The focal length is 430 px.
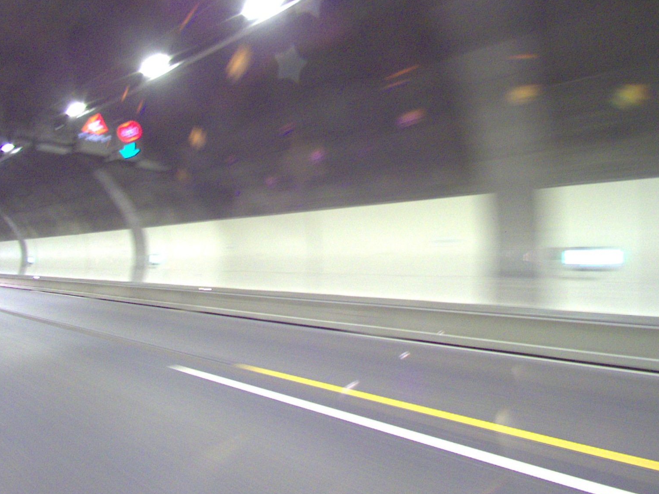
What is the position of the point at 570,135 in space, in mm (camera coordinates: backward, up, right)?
(-10381, 2494, 5567)

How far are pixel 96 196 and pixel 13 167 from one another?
657 cm

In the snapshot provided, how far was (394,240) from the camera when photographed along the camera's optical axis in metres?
14.0

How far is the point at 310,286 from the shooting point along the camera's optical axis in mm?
15854

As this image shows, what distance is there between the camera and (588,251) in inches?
424

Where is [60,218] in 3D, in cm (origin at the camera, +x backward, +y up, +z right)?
(-2918, 194, -1879)

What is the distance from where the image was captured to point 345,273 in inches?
592

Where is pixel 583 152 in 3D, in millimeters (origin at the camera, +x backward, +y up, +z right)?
(-10374, 2133, 5849)

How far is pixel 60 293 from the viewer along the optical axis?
16929mm

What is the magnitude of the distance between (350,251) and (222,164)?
6315 mm

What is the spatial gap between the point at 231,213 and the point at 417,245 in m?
8.62

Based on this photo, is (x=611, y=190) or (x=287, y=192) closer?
(x=611, y=190)

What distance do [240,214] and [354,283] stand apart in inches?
248

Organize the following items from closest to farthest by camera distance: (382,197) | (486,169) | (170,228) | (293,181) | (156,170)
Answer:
(486,169) < (382,197) < (293,181) < (156,170) < (170,228)

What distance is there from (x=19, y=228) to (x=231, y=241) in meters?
26.8

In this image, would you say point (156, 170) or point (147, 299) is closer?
point (147, 299)

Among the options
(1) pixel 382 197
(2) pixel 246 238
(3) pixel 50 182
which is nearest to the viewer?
(1) pixel 382 197

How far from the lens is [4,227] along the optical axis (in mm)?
36546

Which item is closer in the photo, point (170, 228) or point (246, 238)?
point (246, 238)

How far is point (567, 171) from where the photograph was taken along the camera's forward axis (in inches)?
422

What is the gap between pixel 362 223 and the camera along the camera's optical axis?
48.0 ft

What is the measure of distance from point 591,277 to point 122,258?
23.6 metres

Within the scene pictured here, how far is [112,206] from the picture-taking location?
24.1 meters
